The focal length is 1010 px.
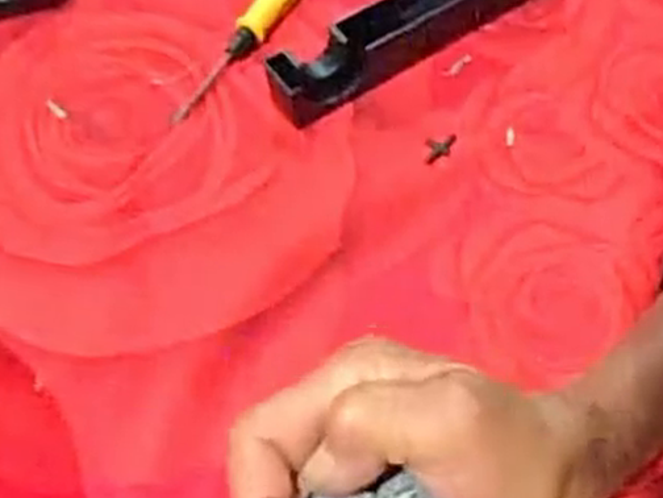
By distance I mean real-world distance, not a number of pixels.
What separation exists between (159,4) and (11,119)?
3.69 inches

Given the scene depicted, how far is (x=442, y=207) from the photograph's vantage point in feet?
1.44

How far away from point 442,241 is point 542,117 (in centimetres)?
8.6

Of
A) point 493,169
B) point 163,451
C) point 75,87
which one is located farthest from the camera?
point 75,87

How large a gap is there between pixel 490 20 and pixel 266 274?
7.06 inches

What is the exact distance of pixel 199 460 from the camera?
387 millimetres

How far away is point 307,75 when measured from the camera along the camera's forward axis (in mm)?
474

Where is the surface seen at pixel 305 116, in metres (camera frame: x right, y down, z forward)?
(-0.011, -0.062, 0.478)

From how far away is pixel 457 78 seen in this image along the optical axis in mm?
484

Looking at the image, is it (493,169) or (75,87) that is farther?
(75,87)

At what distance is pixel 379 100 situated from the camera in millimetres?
478

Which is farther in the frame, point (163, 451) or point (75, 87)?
point (75, 87)

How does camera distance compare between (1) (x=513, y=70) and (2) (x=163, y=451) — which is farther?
(1) (x=513, y=70)

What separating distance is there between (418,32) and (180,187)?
0.14 meters

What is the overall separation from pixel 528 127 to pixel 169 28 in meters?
0.19

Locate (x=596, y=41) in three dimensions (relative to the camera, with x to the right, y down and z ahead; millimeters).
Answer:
(134, -105, 494)

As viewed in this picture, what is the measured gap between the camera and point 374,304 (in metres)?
0.42

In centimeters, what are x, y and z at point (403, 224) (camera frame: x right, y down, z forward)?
(3.1, -1.1, 43.5)

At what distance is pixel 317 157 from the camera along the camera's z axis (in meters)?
0.46

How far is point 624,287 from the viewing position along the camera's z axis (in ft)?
1.39

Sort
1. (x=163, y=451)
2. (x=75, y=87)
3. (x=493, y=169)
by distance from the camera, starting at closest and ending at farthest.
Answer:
(x=163, y=451), (x=493, y=169), (x=75, y=87)

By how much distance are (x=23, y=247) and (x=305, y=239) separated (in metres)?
0.12

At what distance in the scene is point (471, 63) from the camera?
0.49m
